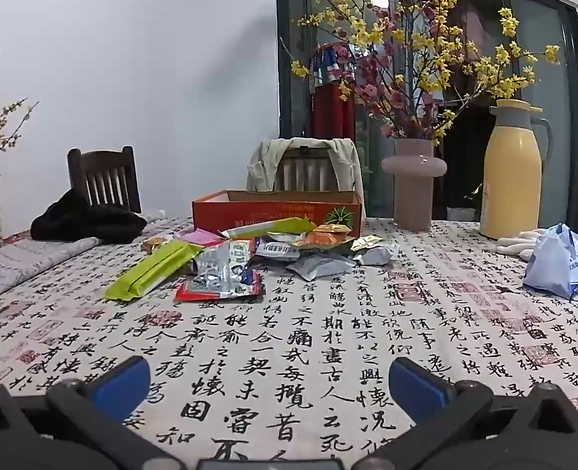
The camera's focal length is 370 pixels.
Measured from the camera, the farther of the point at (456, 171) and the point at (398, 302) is the point at (456, 171).
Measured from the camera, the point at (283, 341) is 31.0 cm away.
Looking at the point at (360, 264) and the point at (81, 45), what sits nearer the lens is the point at (360, 264).
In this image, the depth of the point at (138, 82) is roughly 152.9 cm.
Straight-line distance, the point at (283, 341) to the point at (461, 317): 19.2 cm.
